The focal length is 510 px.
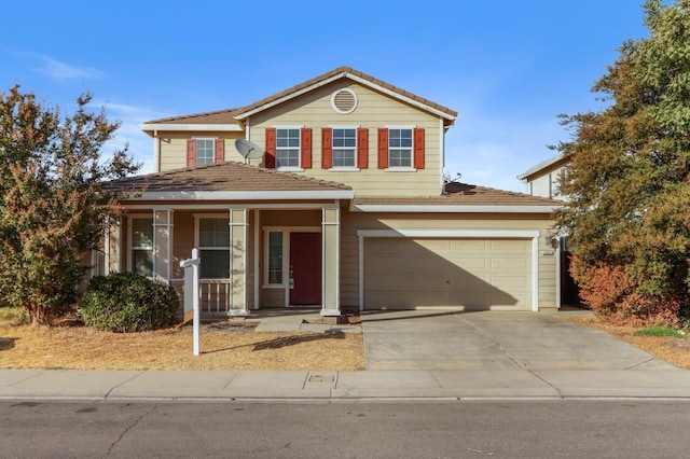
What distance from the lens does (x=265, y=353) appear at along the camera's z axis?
9203 mm

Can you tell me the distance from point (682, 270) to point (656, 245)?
63.8 inches

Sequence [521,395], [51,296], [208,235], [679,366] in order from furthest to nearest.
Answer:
1. [208,235]
2. [51,296]
3. [679,366]
4. [521,395]

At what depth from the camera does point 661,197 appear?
36.0ft

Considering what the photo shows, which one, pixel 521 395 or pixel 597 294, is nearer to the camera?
pixel 521 395

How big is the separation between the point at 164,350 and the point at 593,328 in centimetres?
951

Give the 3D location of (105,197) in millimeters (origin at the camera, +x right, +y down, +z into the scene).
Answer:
(-5469, -725, 11562)

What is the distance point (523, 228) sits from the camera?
48.6 feet

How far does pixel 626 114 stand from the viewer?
12.4 metres

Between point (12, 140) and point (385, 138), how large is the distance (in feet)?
31.7

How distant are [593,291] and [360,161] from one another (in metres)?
7.42

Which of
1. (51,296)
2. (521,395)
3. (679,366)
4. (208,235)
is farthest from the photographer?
(208,235)

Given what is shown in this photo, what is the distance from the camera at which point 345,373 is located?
8148mm

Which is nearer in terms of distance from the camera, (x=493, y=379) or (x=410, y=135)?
(x=493, y=379)

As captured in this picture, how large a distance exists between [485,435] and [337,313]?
740 centimetres

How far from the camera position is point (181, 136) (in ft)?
59.8

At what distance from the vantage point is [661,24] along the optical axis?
1070 cm

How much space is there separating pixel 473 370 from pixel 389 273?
21.6 feet

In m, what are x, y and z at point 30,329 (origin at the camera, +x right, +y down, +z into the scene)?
(-6.72, 2.13, 10.84)

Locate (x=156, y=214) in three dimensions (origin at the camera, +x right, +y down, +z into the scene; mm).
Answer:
(-4706, -364, 12688)

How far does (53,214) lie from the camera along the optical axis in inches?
410

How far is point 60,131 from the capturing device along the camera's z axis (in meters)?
11.0

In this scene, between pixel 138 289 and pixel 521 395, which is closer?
pixel 521 395
